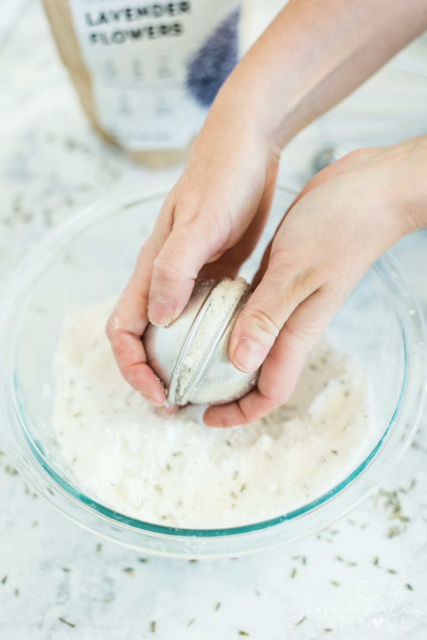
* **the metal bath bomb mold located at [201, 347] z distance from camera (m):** 0.366
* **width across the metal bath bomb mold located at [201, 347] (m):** 0.065
